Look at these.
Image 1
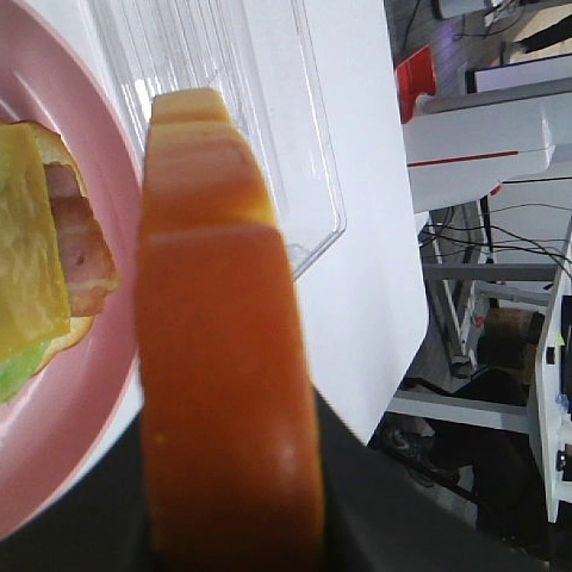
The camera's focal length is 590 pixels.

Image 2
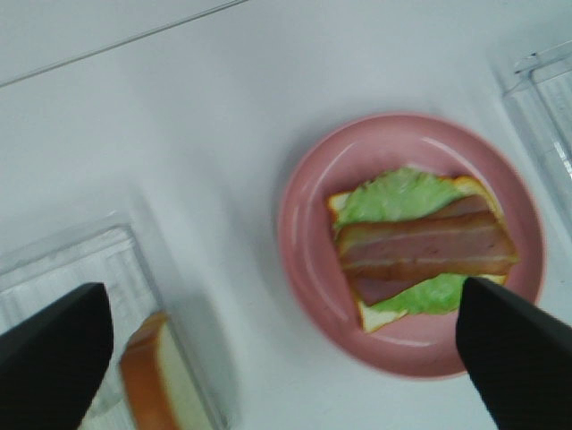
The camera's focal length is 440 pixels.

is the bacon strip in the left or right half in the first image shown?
left
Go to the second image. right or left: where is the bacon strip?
right
